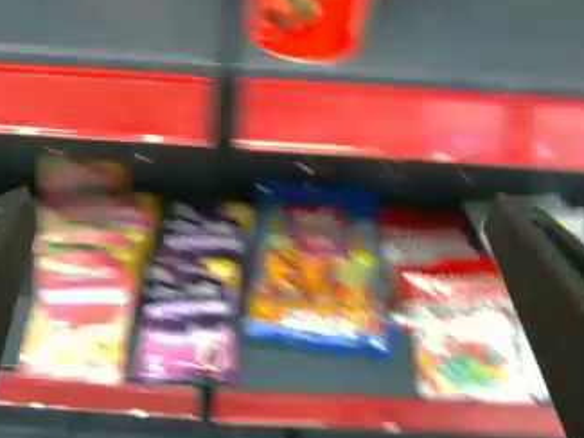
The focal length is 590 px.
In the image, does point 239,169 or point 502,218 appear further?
point 239,169

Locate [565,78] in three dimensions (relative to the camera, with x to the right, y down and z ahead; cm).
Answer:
(15.1, -7.8, 34.8)

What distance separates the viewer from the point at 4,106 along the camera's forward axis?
0.316 meters

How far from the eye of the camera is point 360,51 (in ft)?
1.136

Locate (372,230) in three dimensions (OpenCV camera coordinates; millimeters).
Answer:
(102, 17, 759)

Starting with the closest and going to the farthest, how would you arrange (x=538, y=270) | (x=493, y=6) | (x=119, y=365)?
(x=538, y=270)
(x=493, y=6)
(x=119, y=365)

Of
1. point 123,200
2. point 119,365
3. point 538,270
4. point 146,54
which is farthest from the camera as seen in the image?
point 123,200

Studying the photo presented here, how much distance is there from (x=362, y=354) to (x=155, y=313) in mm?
243

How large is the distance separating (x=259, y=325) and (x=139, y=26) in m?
0.395

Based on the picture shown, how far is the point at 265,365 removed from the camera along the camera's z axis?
653 mm

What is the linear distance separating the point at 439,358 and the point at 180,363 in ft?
0.959

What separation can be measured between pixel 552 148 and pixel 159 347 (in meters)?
0.450

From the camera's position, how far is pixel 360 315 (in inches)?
26.87

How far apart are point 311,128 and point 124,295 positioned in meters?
0.402

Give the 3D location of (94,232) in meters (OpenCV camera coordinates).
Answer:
(-0.245, 0.018, 0.702)

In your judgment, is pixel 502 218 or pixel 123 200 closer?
pixel 502 218

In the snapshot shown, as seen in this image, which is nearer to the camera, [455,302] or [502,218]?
[502,218]

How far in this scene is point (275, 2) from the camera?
0.320m

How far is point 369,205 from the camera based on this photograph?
781 mm

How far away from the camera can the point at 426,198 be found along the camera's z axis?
84.0cm

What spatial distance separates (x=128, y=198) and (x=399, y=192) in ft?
1.208

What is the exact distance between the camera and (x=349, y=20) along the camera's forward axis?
0.324 metres

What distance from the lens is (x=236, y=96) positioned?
1.073ft
